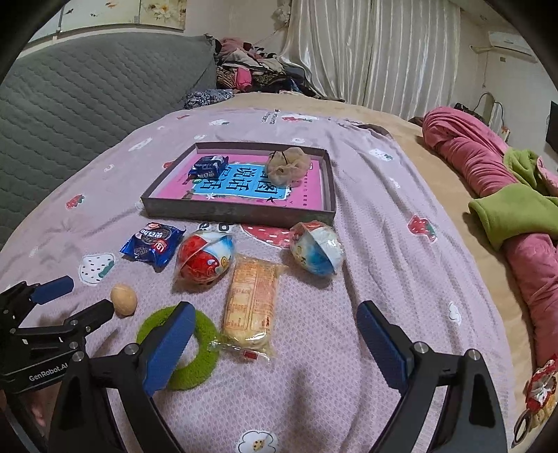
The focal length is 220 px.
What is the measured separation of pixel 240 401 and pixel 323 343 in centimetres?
8.8

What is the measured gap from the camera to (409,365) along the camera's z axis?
0.200 ft

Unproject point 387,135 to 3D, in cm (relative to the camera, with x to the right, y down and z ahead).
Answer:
(39.4, -39.0, 62.2)

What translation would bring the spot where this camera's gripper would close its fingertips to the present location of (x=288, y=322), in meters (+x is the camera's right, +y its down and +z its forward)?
(0.010, 0.036, 0.058)

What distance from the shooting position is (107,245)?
0.807 feet

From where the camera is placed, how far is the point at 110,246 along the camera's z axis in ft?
0.807

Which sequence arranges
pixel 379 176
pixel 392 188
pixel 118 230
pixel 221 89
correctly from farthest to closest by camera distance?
1. pixel 221 89
2. pixel 379 176
3. pixel 392 188
4. pixel 118 230

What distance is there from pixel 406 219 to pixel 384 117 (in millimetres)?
1140

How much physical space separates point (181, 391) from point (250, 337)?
0.077m

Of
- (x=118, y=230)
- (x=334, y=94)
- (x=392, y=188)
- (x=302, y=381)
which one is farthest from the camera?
(x=334, y=94)

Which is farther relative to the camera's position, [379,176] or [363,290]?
[379,176]

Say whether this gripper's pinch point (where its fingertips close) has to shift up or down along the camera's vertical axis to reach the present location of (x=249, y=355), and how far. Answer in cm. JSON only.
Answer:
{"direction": "down", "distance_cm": 5.2}

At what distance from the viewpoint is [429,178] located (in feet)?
1.528

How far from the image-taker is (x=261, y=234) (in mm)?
285

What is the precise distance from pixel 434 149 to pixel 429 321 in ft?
2.741

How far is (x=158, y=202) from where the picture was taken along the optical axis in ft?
0.961

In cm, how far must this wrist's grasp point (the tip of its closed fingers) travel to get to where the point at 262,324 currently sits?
4.2

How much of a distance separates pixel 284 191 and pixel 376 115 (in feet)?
3.823

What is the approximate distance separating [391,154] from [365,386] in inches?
23.38

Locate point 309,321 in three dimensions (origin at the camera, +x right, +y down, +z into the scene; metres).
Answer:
(0.030, 0.072, 0.189)

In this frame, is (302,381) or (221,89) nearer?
(302,381)

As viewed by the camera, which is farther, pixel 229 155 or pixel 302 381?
pixel 229 155

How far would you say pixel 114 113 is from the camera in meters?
0.565

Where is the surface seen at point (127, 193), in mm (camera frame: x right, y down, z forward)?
(-294, -99, 338)

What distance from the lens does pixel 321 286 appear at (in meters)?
0.220

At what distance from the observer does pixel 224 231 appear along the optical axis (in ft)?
0.959

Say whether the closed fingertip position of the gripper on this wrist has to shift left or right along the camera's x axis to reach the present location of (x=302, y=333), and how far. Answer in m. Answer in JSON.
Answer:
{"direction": "right", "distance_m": 0.021}
